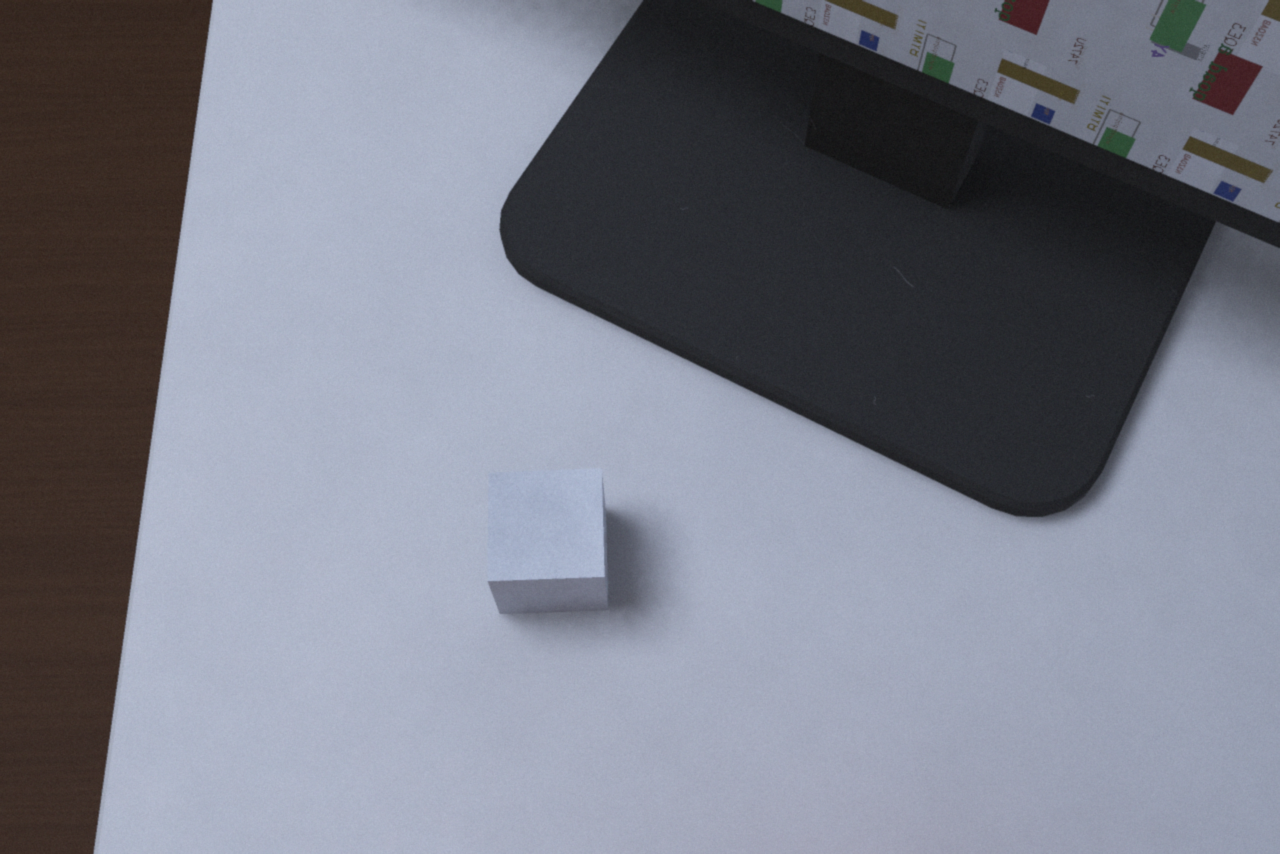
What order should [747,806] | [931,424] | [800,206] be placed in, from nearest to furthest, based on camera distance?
[747,806], [931,424], [800,206]

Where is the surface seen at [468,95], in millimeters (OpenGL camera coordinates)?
(-63, 122, -514)

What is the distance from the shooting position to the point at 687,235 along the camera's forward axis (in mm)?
477

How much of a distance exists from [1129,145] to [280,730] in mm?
302

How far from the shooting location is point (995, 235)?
1.560 ft

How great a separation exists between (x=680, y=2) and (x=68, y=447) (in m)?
1.08

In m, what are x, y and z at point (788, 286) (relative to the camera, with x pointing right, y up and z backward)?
(0.050, 0.047, -0.469)

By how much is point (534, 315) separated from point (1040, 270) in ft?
0.56

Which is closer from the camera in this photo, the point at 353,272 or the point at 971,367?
the point at 971,367

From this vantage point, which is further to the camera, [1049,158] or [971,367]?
[1049,158]

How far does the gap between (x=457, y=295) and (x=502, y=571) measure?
0.12 m

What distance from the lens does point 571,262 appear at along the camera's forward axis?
1.553 ft

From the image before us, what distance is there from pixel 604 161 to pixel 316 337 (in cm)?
11.7

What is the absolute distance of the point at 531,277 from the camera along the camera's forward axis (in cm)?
47.5

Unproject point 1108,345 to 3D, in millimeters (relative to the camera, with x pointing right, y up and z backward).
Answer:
(154, 27, -458)

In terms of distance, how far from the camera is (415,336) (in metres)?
0.47

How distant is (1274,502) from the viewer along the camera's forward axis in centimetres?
44.6

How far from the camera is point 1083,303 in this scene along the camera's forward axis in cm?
46.4

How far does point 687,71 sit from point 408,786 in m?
0.27

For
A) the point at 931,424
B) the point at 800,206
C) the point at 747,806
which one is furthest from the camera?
the point at 800,206

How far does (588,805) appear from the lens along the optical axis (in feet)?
1.35

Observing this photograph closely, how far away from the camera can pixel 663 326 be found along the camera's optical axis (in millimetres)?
463
